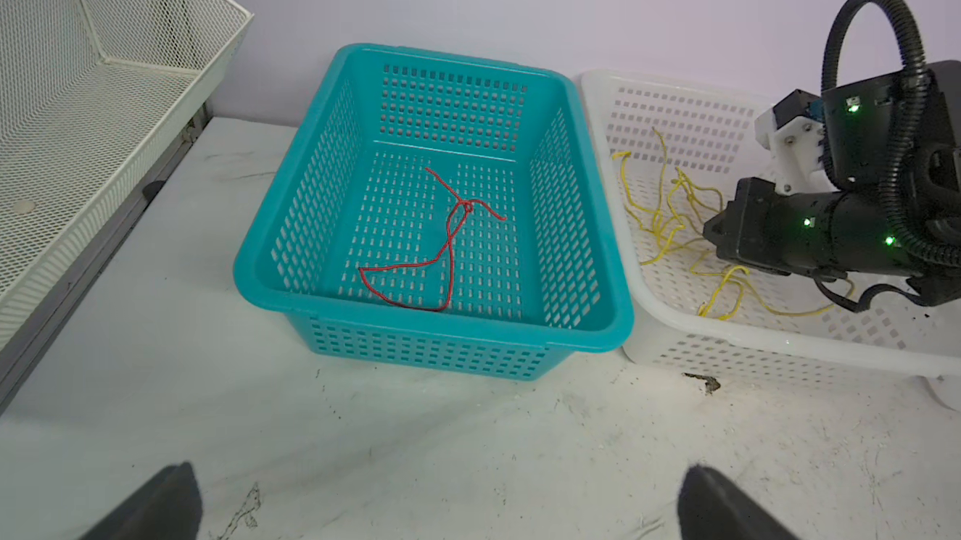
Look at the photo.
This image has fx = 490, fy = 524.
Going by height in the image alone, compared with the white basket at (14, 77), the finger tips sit lower.
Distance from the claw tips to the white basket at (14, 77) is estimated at 40 cm.
